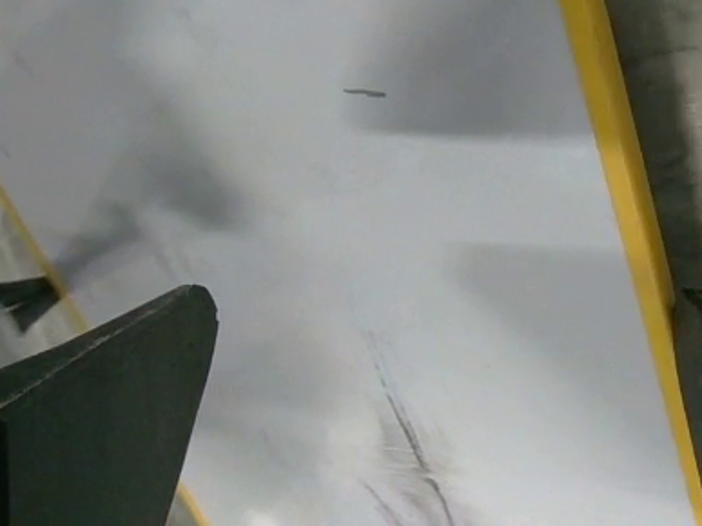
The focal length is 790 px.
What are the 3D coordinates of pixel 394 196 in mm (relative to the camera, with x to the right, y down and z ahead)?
(11, -16, 190)

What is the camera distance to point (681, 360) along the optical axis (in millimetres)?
135

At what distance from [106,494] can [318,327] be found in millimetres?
132

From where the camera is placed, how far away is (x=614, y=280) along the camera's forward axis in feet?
0.518

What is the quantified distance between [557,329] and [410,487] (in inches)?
4.13

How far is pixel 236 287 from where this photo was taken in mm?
261

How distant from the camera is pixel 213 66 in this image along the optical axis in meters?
0.210

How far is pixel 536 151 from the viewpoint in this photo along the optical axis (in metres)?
0.155

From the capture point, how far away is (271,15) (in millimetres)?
185

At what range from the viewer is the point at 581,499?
0.205 meters

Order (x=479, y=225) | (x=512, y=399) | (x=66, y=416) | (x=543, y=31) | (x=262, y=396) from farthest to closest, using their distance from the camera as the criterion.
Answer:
1. (x=262, y=396)
2. (x=512, y=399)
3. (x=479, y=225)
4. (x=543, y=31)
5. (x=66, y=416)

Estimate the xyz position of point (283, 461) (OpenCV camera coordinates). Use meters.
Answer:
(-0.024, 0.075, 0.312)

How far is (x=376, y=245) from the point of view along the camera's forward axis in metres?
0.205

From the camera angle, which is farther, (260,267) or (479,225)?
(260,267)

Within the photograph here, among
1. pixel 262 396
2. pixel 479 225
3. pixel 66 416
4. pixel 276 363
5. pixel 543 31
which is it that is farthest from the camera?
pixel 262 396

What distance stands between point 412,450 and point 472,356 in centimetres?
5.7

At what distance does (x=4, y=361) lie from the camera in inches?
8.17

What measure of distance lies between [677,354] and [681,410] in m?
0.034

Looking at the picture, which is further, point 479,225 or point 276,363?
point 276,363

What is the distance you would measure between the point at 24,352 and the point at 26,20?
0.106 m

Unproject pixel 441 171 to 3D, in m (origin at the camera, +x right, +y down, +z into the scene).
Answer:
(0.021, -0.021, 0.176)

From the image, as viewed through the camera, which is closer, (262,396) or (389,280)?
(389,280)

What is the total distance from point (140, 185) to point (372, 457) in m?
0.117
